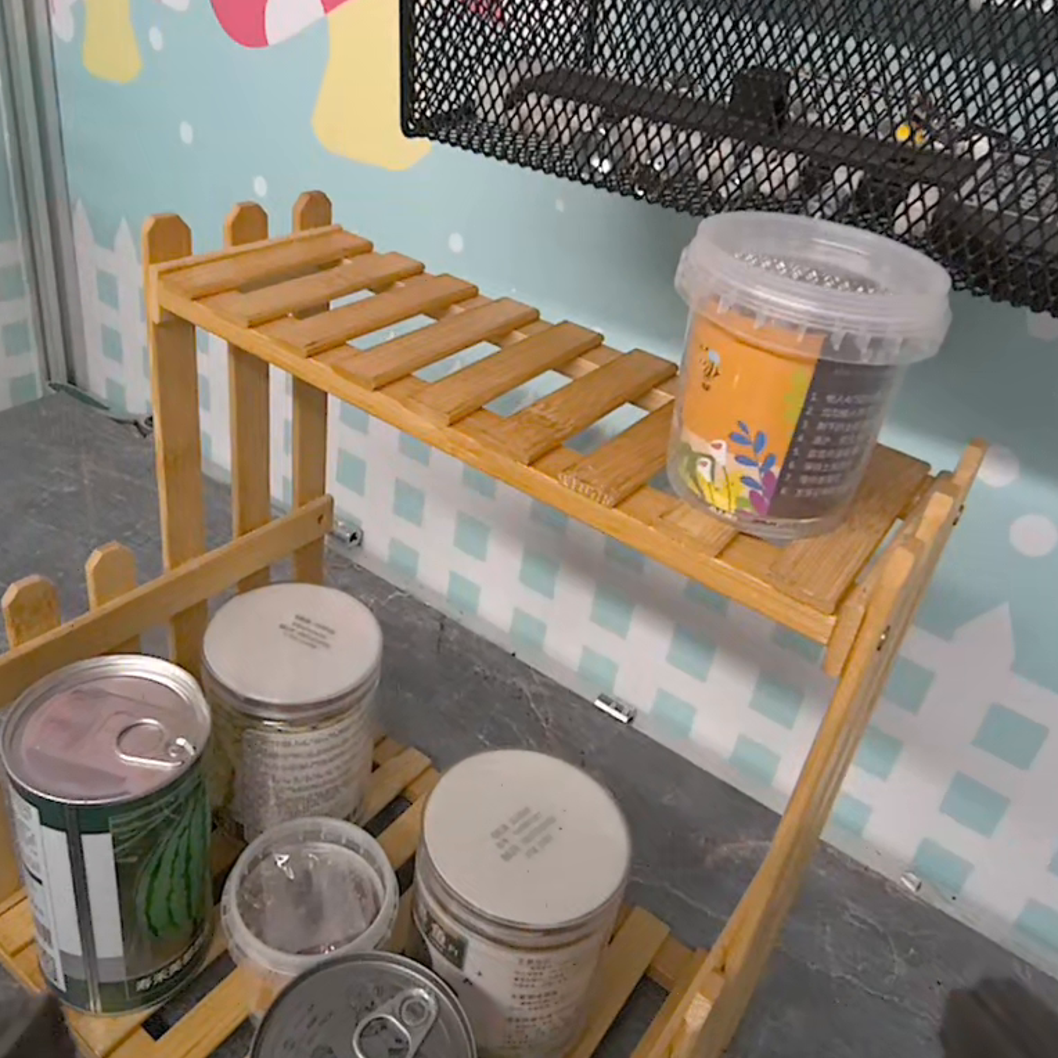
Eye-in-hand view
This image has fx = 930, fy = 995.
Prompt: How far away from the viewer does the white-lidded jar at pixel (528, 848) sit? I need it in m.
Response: Around 0.366 metres.

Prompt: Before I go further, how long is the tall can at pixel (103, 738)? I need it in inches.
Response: Around 5.4 inches.

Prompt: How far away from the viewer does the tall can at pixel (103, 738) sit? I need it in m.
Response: Around 0.357 metres.

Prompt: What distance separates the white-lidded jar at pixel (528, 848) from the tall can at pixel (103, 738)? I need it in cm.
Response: Around 16.9 centimetres.

